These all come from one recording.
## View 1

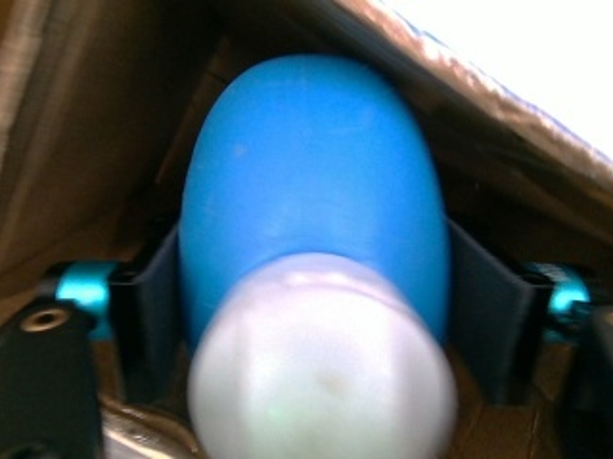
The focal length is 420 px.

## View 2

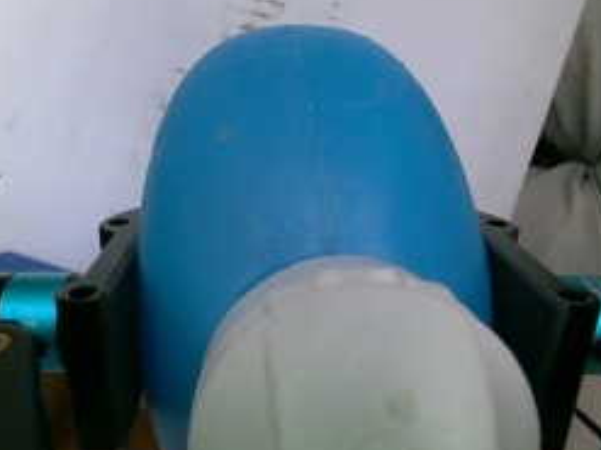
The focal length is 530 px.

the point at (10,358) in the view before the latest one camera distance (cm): 5.7
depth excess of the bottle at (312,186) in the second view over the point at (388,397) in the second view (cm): 2.7
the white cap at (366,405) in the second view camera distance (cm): 5.3
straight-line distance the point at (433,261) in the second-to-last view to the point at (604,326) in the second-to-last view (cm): 2.9
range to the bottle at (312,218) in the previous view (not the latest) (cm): 7.9
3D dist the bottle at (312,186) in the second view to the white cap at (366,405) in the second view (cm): 3.7
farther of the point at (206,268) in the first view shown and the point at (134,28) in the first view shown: point at (134,28) in the first view shown
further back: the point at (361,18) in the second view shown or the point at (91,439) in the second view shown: point at (361,18) in the second view shown
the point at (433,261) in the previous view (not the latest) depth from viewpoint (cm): 8.8
